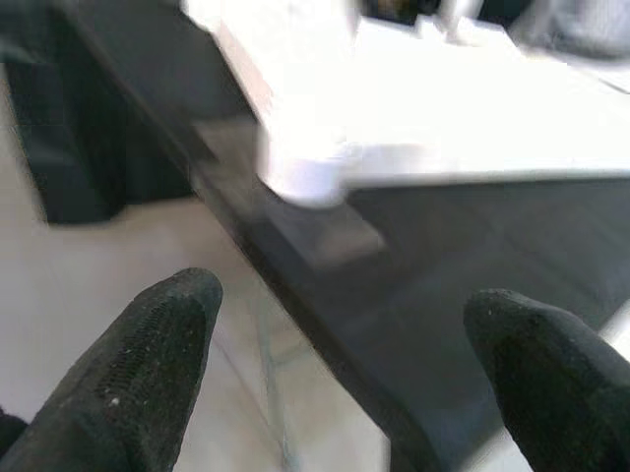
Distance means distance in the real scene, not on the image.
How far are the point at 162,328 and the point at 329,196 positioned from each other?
0.666 feet

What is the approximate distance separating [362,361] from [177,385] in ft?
0.422

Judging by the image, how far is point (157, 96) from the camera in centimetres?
32.2

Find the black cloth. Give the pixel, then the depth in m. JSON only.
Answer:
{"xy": [472, 265], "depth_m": 0.253}

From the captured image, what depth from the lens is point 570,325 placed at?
0.246 feet

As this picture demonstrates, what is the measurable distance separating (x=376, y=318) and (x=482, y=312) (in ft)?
0.386

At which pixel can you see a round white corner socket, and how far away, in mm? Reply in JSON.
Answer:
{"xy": [300, 176], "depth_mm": 252}

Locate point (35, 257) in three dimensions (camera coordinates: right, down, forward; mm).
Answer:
(-647, 48, 909)

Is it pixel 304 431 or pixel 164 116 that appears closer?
pixel 164 116

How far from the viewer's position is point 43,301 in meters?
0.843

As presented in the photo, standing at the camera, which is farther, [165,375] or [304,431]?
[304,431]

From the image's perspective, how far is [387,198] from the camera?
0.287m

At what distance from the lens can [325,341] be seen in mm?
202

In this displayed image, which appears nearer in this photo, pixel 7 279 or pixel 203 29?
pixel 203 29

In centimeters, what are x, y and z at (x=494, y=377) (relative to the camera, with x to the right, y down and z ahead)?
(3.8, 3.0, 8.7)

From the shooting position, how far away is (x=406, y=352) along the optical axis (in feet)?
0.643

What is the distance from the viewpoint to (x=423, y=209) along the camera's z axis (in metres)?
0.287

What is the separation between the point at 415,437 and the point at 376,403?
0.070ft

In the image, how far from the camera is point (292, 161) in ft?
0.813
